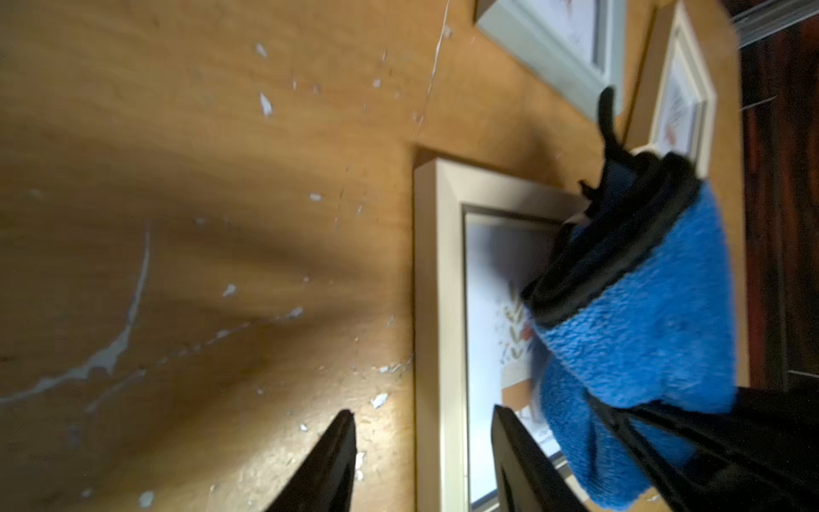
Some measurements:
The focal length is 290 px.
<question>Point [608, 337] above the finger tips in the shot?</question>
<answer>Yep.</answer>
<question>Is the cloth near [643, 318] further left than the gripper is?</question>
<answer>Nope.</answer>
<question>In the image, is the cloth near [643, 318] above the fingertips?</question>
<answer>Yep.</answer>
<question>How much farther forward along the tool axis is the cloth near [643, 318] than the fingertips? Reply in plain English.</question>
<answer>Approx. 24 millimetres.</answer>
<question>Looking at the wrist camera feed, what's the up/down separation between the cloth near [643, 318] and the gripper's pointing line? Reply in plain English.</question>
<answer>Shift 19 millimetres up to line up.</answer>
